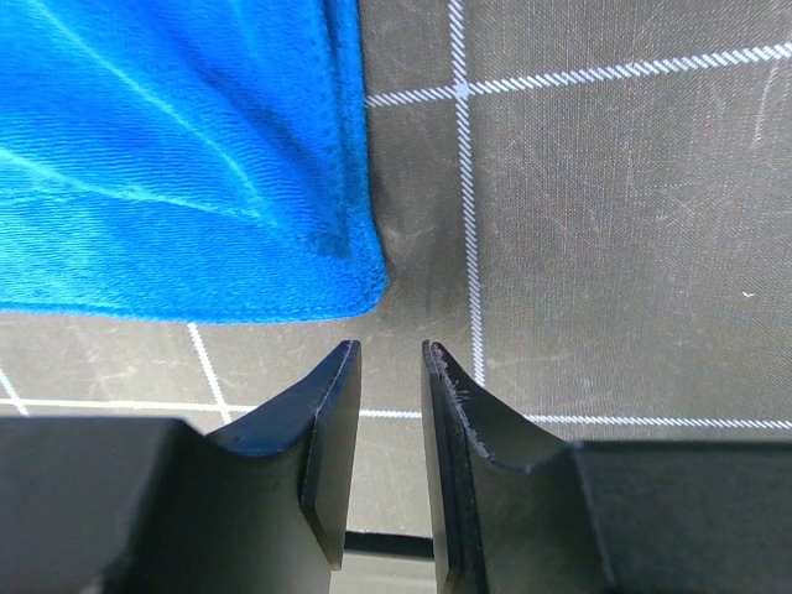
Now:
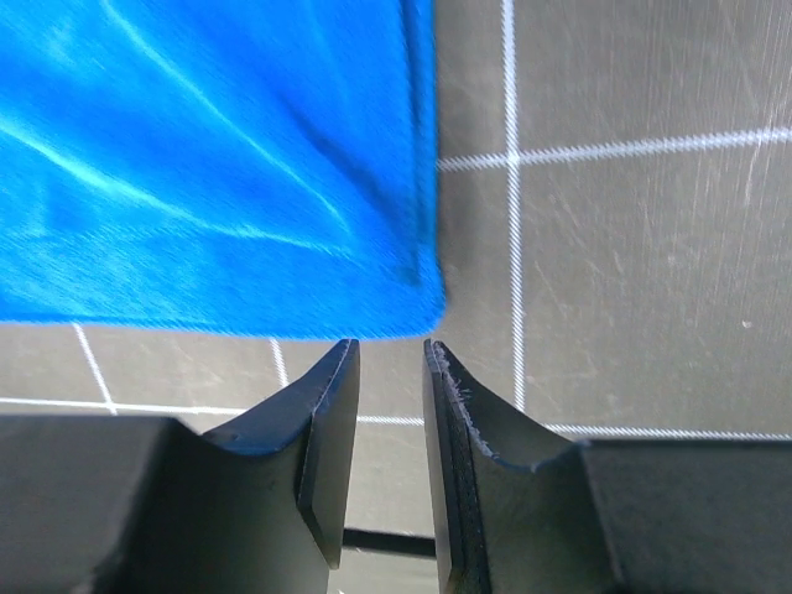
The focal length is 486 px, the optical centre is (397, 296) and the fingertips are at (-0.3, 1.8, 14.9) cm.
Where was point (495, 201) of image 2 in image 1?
[441, 146]
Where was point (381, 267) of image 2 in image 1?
[294, 233]
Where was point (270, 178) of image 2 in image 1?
[151, 123]
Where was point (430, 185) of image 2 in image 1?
[357, 127]
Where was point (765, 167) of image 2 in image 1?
[782, 95]
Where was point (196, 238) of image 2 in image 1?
[80, 203]
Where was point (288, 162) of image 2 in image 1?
[171, 102]
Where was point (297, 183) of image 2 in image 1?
[189, 130]
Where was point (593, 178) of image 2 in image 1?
[562, 112]
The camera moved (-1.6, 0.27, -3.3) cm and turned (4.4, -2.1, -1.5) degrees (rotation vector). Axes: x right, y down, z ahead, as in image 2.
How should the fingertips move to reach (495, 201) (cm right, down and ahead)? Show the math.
Match in image 1: (441, 146)
Lens distortion: small
Corrected for the turn = (441, 146) rotated by (-4.4, 2.1, 1.5) degrees = (461, 187)
Parallax in x = 461 - 495 = -34 px
Pixels from centre = 461 - 397 = 64 px
Depth = (focal length * move right - pixels from centre * move ahead) / parallax = (486 * (-1.6) - 64 * (-3.3)) / (-34) = (-777.6 - (-211.2)) / (-34) = -566.4 / (-34) = 16.7 cm
Right of the camera = (x - centre x) * depth / focal length = (495 - 397) * 16.7 / 486 = 3.4 cm
Down from the camera = (y - centre y) * depth / focal length = (201 - 296) * 16.7 / 486 = -3.3 cm
Offset = (right, down, depth) - fingertips = (3.4, -3.3, 16.7) - (-0.3, 1.8, 14.9) = (3.7, -5.1, 1.8) cm
Between the fingers? no
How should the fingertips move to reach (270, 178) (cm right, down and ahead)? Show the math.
Match in image 1: (151, 123)
Lens distortion: small
Corrected for the turn = (151, 123) rotated by (-4.4, 2.1, 1.5) degrees = (182, 161)
Parallax in x = 182 - 270 = -88 px
Pixels from centre = 182 - 397 = -215 px
Depth = (focal length * move right - pixels from centre * move ahead) / parallax = (486 * (-1.6) - (-215) * (-3.3)) / (-88) = (-777.6 - 709.5) / (-88) = -1487.1 / (-88) = 16.9 cm
Right of the camera = (x - centre x) * depth / focal length = (270 - 397) * 16.9 / 486 = -4.4 cm
Down from the camera = (y - centre y) * depth / focal length = (178 - 296) * 16.9 / 486 = -4.1 cm
Offset = (right, down, depth) - fingertips = (-4.4, -4.1, 16.9) - (-0.3, 1.8, 14.9) = (-4.1, -5.9, 2.0) cm
Between the fingers? no
